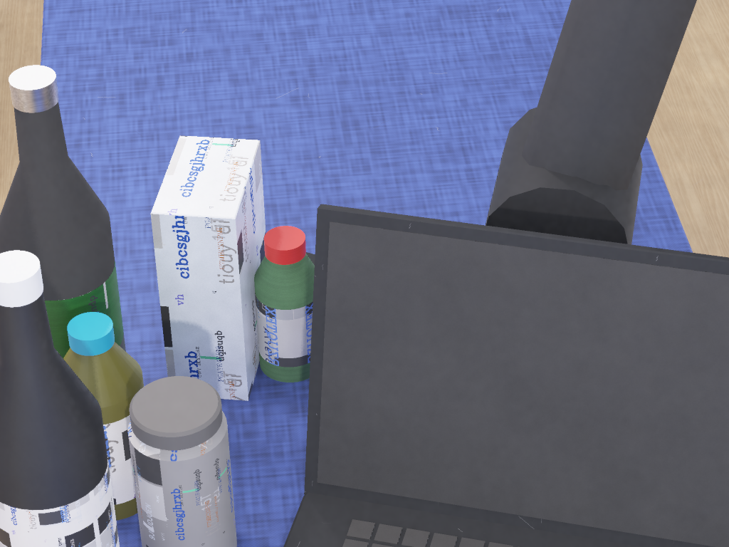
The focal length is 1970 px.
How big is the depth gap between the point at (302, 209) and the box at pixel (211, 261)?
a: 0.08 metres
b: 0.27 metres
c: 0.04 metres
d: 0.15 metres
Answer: b: 0.27 metres
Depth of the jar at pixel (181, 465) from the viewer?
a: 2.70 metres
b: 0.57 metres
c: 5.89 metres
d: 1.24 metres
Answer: d: 1.24 metres
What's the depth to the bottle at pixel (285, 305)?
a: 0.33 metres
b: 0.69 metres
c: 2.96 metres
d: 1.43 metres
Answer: d: 1.43 metres
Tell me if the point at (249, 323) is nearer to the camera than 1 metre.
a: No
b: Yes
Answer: a: No
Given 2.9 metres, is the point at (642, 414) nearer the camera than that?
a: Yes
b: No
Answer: a: Yes
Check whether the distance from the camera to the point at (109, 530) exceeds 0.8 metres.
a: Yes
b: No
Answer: a: Yes
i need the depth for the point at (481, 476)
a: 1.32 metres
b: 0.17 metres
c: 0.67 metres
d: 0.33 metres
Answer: a: 1.32 metres
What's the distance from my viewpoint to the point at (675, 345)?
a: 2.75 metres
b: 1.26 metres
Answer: b: 1.26 metres
